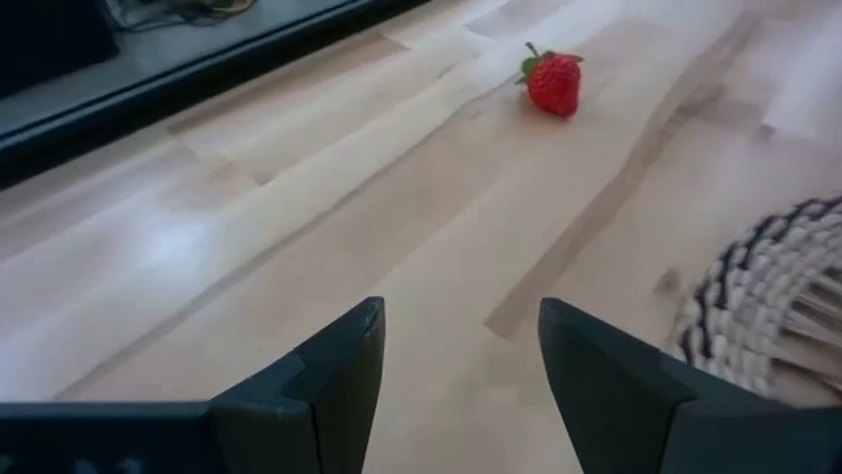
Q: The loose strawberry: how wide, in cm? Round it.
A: 3
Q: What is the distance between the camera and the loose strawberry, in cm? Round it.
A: 24
